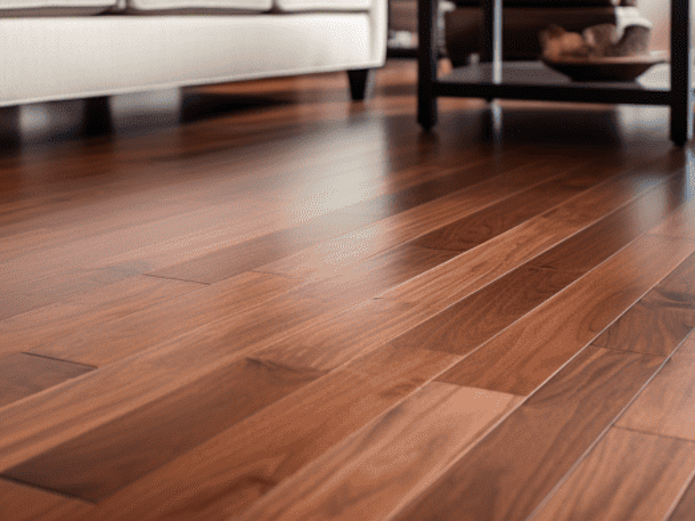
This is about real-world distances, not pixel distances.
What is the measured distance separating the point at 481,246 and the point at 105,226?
54 centimetres

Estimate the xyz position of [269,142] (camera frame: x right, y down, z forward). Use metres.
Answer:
(-0.18, -0.26, 2.60)

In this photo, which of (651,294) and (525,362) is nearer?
(525,362)

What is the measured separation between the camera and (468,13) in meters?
4.46

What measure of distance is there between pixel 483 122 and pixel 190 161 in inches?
39.0

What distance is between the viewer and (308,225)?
1.66 m

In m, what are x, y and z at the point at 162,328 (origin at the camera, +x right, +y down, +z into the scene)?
(-0.18, 0.07, 1.14)

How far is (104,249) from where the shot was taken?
150 centimetres

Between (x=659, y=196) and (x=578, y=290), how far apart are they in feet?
2.26

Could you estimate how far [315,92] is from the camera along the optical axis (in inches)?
156

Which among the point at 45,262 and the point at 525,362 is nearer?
the point at 525,362

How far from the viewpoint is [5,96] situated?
88.4 inches

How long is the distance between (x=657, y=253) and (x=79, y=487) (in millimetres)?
923

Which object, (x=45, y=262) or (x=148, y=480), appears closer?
(x=148, y=480)

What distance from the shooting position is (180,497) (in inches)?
29.9

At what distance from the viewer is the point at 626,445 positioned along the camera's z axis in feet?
2.77

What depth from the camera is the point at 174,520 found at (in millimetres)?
728

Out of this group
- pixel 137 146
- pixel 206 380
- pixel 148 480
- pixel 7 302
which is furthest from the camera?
pixel 137 146

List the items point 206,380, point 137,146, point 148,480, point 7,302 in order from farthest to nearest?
1. point 137,146
2. point 7,302
3. point 206,380
4. point 148,480

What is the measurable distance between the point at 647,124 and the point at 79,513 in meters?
2.54

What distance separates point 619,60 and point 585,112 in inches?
26.1

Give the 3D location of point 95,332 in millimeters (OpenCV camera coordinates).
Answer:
(-245, 70, 1128)

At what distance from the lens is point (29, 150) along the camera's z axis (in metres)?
2.46
